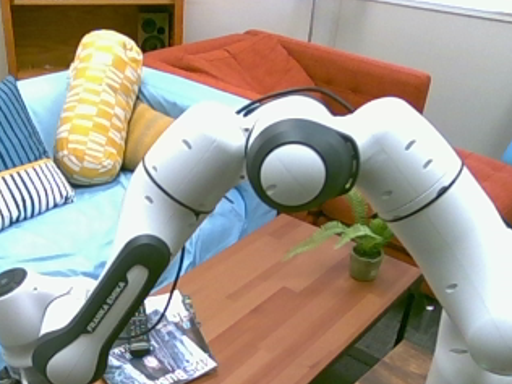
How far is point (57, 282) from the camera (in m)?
0.920
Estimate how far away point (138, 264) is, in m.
0.787
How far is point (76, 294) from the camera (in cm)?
90.7
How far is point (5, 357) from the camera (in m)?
0.957
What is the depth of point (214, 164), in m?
0.750
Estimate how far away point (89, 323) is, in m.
0.815
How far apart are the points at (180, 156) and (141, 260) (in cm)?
13.3
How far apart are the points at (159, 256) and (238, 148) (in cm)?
16.1
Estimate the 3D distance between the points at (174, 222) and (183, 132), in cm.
11.0
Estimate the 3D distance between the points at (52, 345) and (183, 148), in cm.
30.3
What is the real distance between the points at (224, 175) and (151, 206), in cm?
9.6
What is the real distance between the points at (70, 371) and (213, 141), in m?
0.346
